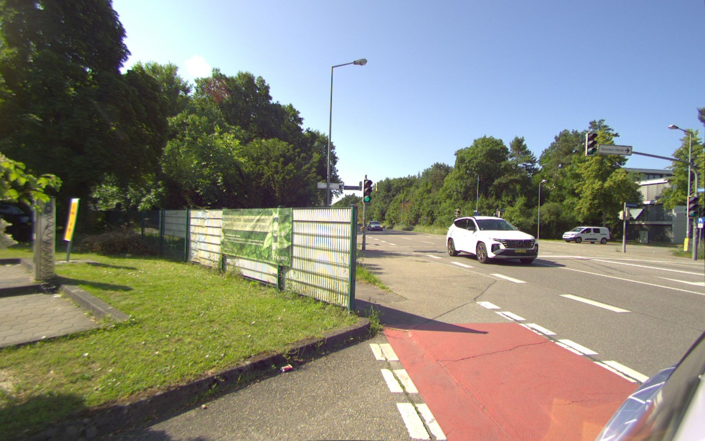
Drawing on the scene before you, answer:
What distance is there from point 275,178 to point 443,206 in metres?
51.1

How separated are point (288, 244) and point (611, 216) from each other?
57.5 metres

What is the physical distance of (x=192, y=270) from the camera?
8578mm

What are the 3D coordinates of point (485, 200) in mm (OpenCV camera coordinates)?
(20608, -2312, 54676)

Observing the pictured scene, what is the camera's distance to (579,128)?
5485 cm

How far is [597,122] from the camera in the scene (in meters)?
55.7

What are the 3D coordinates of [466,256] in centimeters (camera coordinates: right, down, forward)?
(484, 156, 1481)

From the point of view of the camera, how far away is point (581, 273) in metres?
10.1

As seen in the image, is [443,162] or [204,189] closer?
[204,189]

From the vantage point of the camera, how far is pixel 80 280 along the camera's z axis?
6360 mm

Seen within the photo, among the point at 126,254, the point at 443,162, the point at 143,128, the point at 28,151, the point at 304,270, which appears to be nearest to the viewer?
the point at 304,270

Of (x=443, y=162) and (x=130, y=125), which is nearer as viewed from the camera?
(x=130, y=125)

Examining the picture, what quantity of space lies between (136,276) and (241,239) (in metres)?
2.09

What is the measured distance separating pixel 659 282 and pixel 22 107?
776 inches

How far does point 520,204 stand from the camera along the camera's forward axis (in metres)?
49.4

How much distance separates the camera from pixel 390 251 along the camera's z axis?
1703 cm

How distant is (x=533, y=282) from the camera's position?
862cm

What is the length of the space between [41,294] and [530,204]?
58.8m

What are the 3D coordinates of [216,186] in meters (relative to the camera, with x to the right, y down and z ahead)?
(-5.54, -1.20, 15.43)

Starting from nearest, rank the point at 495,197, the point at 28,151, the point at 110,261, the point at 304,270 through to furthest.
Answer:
the point at 304,270 → the point at 110,261 → the point at 28,151 → the point at 495,197

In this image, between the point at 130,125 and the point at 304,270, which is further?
the point at 130,125

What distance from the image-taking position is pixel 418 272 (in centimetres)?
999

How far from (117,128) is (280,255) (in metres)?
10.8
